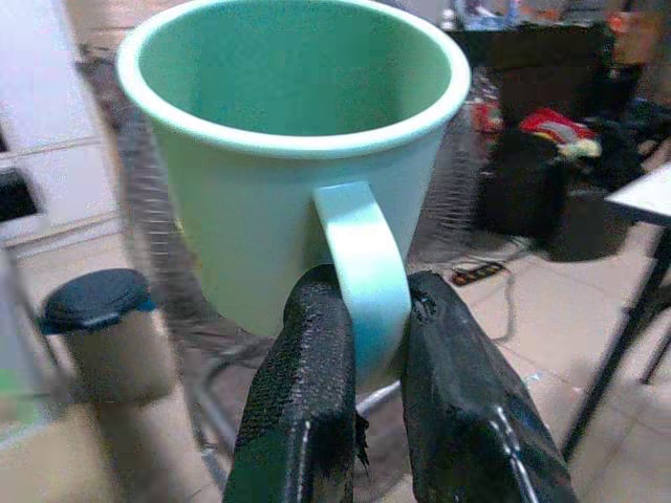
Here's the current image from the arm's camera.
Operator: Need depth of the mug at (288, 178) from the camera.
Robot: 80 millimeters
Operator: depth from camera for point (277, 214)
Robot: 88 millimeters
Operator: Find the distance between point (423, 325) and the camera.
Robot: 74 millimeters
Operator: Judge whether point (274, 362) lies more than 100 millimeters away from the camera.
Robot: No
